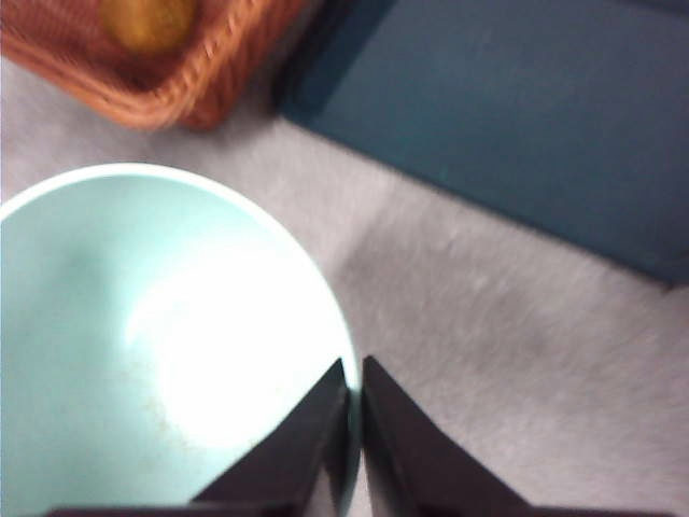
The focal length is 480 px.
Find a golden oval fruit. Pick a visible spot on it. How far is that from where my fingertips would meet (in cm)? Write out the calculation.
Where the fingertips would meet: pixel (356, 373), depth ~ 12.3 cm
Golden oval fruit: pixel (152, 22), depth ~ 31.2 cm
Ahead = object depth - fingertip depth = 31.2 - 12.3 = 18.9 cm
Right of the fingertips ~ -12.9 cm
Down from the fingertips ~ -18.0 cm
Total distance = sqrt(ahead**2 + right**2 + down**2) = sqrt(18.9**2 + (-12.9)**2 + (-18.0)**2) = 29.1 cm
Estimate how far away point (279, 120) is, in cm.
31.0
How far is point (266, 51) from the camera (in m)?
0.313
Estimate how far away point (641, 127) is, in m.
0.253
